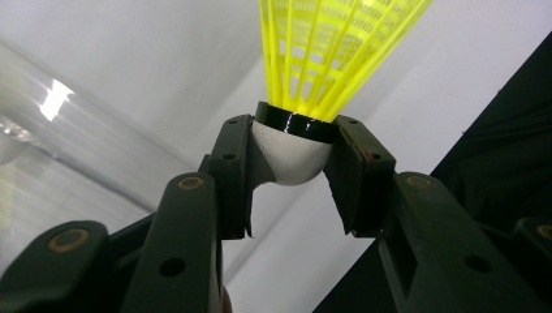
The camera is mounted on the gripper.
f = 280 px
the yellow skirt at (332,44) depth value:
83 mm
camera range gap the point at (408,97) over the point at (330,13):
110 mm
distance from camera to the point at (414,266):
69 mm
